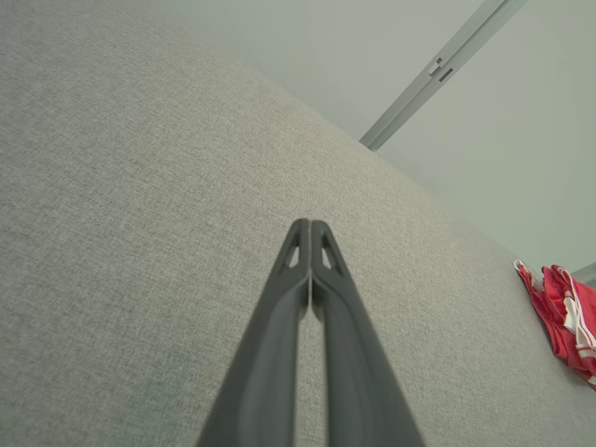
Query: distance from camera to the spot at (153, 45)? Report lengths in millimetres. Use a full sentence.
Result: The spot at (153, 45) appears at a camera distance of 281mm.
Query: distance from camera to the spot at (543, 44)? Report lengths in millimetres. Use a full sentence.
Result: The spot at (543, 44) appears at a camera distance of 590mm.
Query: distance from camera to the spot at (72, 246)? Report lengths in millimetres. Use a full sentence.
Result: The spot at (72, 246) appears at a camera distance of 150mm.
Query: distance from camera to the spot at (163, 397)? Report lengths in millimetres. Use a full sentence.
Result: The spot at (163, 397) appears at a camera distance of 142mm.
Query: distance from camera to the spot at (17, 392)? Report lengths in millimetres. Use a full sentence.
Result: The spot at (17, 392) appears at a camera distance of 116mm.
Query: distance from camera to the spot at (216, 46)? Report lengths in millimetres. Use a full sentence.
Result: The spot at (216, 46) appears at a camera distance of 358mm.
